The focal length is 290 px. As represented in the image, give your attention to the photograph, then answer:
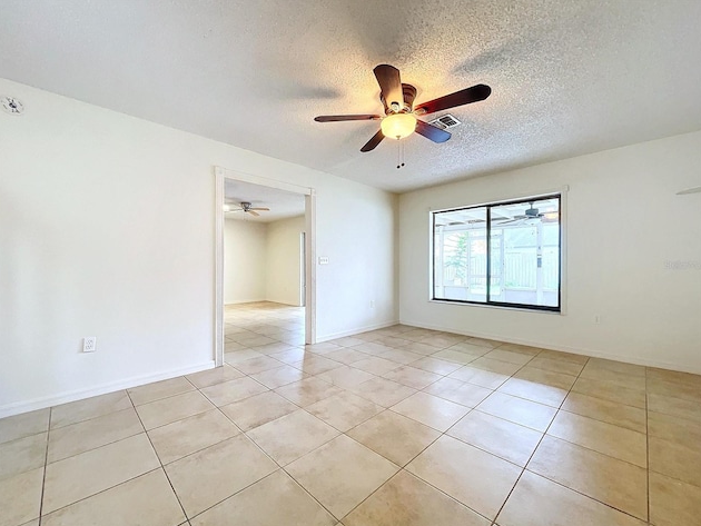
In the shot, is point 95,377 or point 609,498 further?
point 95,377

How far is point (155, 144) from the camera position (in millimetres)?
2877

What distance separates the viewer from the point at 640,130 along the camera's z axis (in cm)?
297

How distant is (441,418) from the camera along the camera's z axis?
215 cm

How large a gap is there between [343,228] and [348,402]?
2828 millimetres

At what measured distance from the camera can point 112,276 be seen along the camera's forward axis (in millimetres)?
2631

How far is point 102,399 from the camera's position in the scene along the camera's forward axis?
8.02 ft

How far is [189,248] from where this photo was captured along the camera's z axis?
3086mm

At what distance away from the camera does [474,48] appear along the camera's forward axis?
6.01ft

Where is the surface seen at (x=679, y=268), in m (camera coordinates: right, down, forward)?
(3.54, 0.06, 3.10)

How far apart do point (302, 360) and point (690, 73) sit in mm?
4178

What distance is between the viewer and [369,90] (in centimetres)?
225

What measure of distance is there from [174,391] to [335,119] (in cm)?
271

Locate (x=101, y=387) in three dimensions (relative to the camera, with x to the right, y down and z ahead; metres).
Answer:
(-2.19, 1.10, 2.54)

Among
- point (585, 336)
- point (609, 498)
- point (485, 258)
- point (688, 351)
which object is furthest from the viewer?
point (485, 258)

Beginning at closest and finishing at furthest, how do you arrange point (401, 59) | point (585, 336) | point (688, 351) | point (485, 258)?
point (401, 59), point (688, 351), point (585, 336), point (485, 258)

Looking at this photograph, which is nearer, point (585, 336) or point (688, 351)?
point (688, 351)

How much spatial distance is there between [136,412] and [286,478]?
149 cm

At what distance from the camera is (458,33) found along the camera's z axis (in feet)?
5.66

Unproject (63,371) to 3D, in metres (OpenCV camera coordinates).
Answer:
(-2.38, 0.91, 2.40)

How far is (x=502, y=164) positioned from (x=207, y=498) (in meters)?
4.52

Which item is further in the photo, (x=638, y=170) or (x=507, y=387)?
(x=638, y=170)

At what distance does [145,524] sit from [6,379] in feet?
6.43
